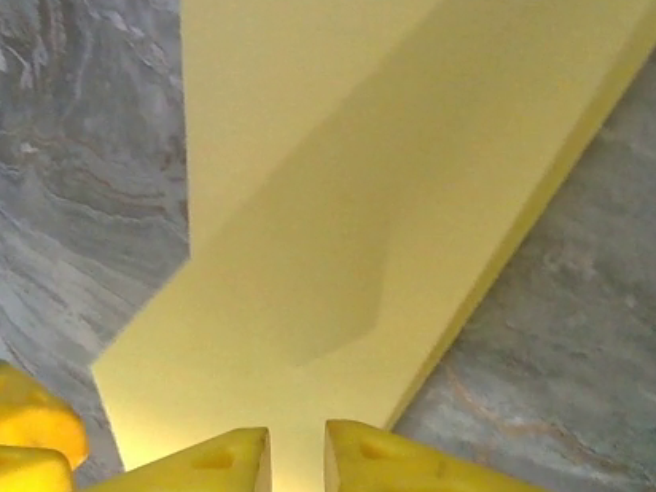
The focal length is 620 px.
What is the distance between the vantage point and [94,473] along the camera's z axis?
210mm

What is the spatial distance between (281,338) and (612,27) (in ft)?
0.28

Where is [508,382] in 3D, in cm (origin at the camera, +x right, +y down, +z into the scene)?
(2.9, 2.2, 10.4)

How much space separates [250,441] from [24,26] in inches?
6.03

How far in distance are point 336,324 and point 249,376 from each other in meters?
0.03

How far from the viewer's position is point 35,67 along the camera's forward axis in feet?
0.58

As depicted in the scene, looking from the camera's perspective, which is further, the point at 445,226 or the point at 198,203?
the point at 198,203

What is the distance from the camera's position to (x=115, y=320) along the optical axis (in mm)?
179

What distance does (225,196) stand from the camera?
13.5cm

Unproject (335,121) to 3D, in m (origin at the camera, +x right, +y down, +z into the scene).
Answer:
(0.001, -0.022, 0.111)

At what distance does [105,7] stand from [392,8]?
86mm

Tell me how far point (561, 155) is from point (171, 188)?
0.09 metres

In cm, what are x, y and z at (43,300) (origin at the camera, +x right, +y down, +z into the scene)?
(-9.7, 1.8, 20.7)

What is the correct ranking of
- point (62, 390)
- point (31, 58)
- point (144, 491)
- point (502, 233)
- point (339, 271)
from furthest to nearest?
1. point (62, 390)
2. point (31, 58)
3. point (339, 271)
4. point (502, 233)
5. point (144, 491)

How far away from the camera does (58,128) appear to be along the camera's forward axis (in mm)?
177

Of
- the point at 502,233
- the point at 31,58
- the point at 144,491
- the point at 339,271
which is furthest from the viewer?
the point at 31,58

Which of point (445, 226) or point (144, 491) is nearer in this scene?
point (144, 491)

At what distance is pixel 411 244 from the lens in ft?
0.35

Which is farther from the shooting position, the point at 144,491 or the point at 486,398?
the point at 486,398

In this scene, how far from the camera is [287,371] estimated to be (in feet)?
0.44

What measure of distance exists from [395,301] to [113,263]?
9.5 cm

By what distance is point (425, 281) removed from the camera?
0.11m

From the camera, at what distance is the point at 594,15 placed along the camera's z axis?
0.08 meters
